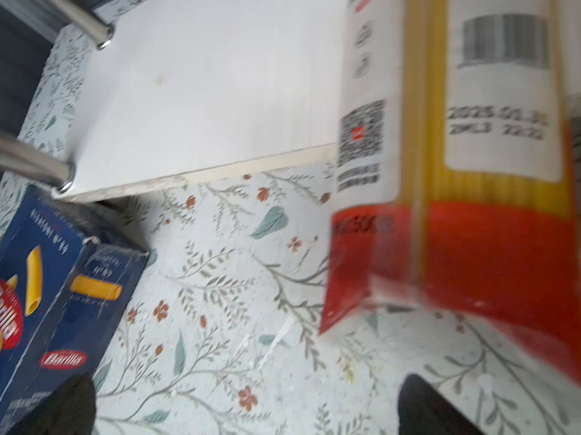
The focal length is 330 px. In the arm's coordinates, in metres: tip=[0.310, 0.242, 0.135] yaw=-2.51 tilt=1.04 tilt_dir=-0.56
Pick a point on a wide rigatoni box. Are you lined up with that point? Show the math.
Wide rigatoni box: pixel (30, 333)
Spot straight below the gripper: (359, 384)
Error right in the image ≈ -0.233 m
Error up in the image ≈ 0.035 m
Image right, in the arm's axes = (cos(yaw), sin(yaw)) = (cos(-2.51), sin(-2.51)) = (-0.807, -0.590)
Image up, in the arm's axes = (-sin(yaw), cos(yaw)) = (0.590, -0.807)
Move = error right * image right + error up * image up = -0.233 * (-0.807, -0.590) + 0.035 * (0.590, -0.807) = (0.209, 0.109) m
Goal = tip + move = (0.310, 0.242) + (0.209, 0.109) = (0.519, 0.351) m
Length of the move = sqrt(0.209^2 + 0.109^2) = 0.236 m
Lined up (within 0.02 m)? 0.236 >= 0.02, so no
